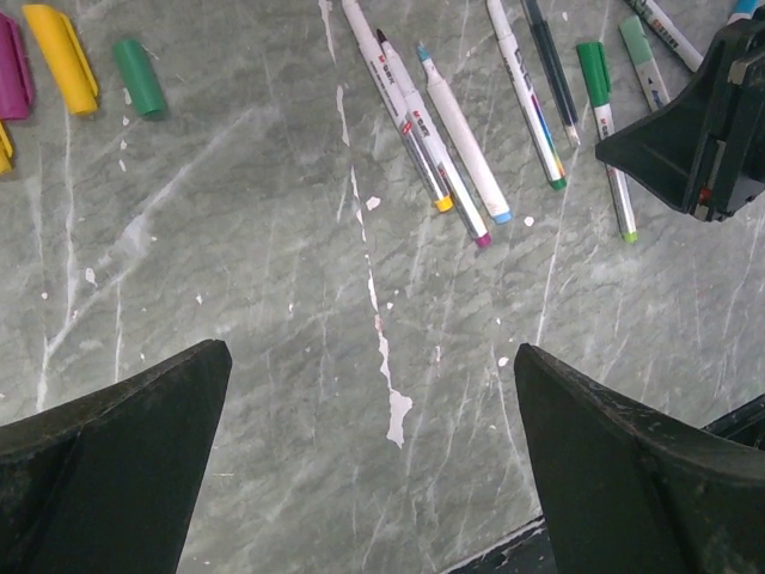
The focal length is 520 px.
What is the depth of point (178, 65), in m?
0.236
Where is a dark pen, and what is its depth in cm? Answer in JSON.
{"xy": [550, 54], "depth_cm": 31.7}
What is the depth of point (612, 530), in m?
0.083
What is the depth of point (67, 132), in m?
0.222
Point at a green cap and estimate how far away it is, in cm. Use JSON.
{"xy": [130, 54], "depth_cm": 22.0}
